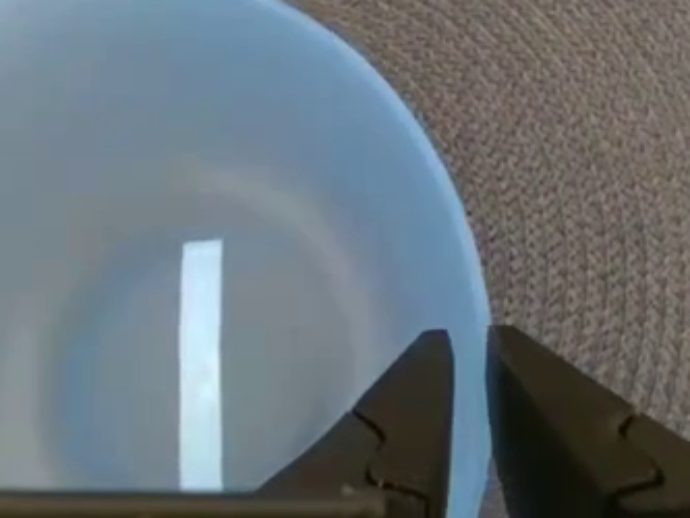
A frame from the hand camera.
Please report how much more distance separates the camera from the spot at x=601, y=15 than from the spot at x=599, y=494.
A) 9.6 inches
B) 19.0 inches
C) 37.4 inches
D) 4.9 inches
D)

Estimate depth: the pale strip at x=202, y=359.
A) 4.8 inches
B) 2.0 inches
C) 7.3 inches
D) 3.1 inches
C)

How far is it from the pale strip at x=202, y=359 over to the spot at x=266, y=257?
A) 2.8 inches
B) 0.6 inches
C) 0.3 inches
D) 1.3 inches
D)

